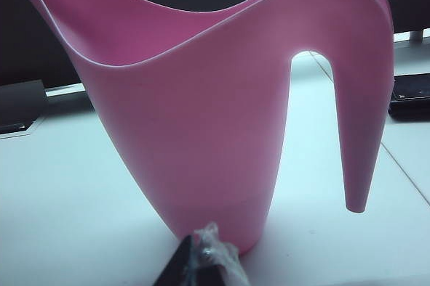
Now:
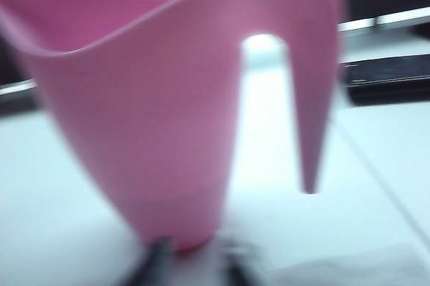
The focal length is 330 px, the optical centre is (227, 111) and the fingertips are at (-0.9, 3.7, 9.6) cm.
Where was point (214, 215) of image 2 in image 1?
[257, 226]
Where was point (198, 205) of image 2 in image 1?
[245, 214]
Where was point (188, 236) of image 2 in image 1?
[232, 243]
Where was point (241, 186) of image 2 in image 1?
[281, 197]
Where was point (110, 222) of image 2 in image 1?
[156, 222]
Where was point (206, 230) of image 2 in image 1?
[249, 239]
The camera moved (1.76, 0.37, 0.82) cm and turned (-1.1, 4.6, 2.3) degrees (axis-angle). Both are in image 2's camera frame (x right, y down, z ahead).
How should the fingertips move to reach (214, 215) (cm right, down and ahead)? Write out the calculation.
In image 1: (257, 226)
Lens distortion: small
Corrected for the turn = (257, 226) rotated by (1.1, -4.6, -2.3) degrees = (235, 218)
Shift in x = 235 − 214 = 21 px
Pixels from centre = 235 − 227 = 8 px
Depth = (focal length × move right − pixels from centre × move ahead) / shift = (330 × 1.76 − 8 × 0.82) / 21 = (580.8 − 6.56) / 21 = 574.24 / 21 = 27.3 cm
Right of the camera = (x − centre x) × depth / focal length = (214 − 227) × 27.3 / 330 = -1.1 cm
Down from the camera = (y − centre y) × depth / focal length = (215 − 111) × 27.3 / 330 = 8.6 cm
From the fingertips = (right, down, depth) − fingertips = (-1.1, 8.6, 27.3) − (-0.9, 3.7, 9.6) = (-0.2, 4.9, 17.7) cm
If I closed now, would that point be between the fingertips? no
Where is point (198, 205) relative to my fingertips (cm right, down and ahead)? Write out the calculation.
In image 1: (245, 214)
Lens distortion: small
Corrected for the turn = (245, 214) rotated by (1.1, -4.6, -2.3) degrees = (222, 207)
Shift in x = 222 − 198 = 24 px
Pixels from centre = 222 − 227 = -5 px
Depth = (focal length × move right − pixels from centre × move ahead) / shift = (330 × 1.76 − (-5) × 0.82) / 24 = (580.8 − (-4.1)) / 24 = 584.9 / 24 = 24.4 cm
Right of the camera = (x − centre x) × depth / focal length = (198 − 227) × 24.4 / 330 = -2.1 cm
Down from the camera = (y − centre y) × depth / focal length = (205 − 111) × 24.4 / 330 = 7.0 cm
From the fingertips = (right, down, depth) − fingertips = (-2.1, 7.0, 24.4) − (-0.9, 3.7, 9.6) = (-1.2, 3.3, 14.8) cm
If I closed now, would that point be between the fingertips? no
